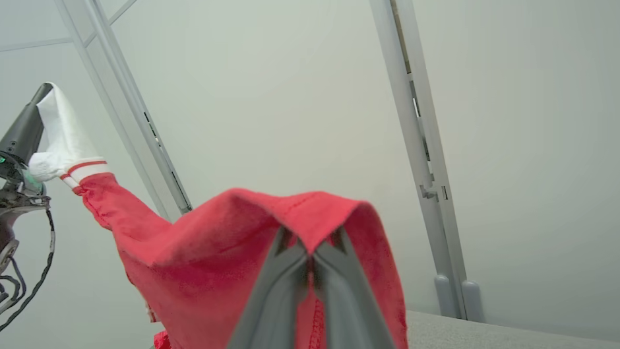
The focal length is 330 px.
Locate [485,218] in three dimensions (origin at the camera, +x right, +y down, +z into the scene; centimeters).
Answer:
(38.9, 9.7, 72.7)

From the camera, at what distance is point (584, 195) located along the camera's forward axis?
615 millimetres

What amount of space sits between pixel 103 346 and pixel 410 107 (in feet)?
4.29

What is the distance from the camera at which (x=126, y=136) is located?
51.64 inches

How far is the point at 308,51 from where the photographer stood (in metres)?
0.81

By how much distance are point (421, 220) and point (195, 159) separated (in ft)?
2.69

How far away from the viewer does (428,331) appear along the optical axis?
560 mm

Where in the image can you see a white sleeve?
(65, 134)

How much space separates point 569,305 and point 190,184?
1.21 m

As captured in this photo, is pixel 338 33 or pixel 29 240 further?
pixel 29 240

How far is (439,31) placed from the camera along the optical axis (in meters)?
0.64

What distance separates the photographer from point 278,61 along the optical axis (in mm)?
862

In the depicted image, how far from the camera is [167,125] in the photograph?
120.7cm

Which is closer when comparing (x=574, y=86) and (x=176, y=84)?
(x=574, y=86)

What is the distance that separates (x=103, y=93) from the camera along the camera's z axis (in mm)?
1269

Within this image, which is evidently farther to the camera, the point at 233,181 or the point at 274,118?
the point at 233,181

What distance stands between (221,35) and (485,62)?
2.241 feet

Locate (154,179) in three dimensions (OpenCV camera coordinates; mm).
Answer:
(-653, 20, 1346)
